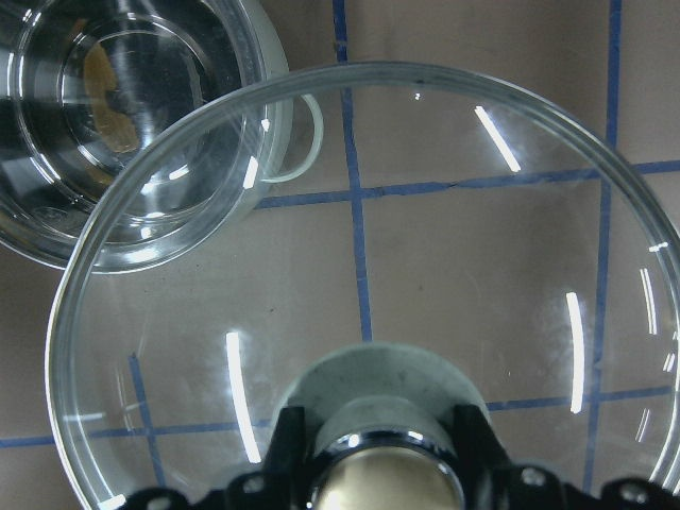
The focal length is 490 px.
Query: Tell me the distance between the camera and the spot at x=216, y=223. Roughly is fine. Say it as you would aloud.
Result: Thirty-four centimetres.
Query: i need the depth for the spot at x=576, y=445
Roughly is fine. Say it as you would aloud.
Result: Fifty-three centimetres.
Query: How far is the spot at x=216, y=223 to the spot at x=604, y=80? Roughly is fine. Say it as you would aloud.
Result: Thirty-six centimetres.
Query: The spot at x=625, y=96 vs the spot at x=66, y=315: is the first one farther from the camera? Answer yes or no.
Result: Yes.
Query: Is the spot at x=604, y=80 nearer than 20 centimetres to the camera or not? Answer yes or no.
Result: No.
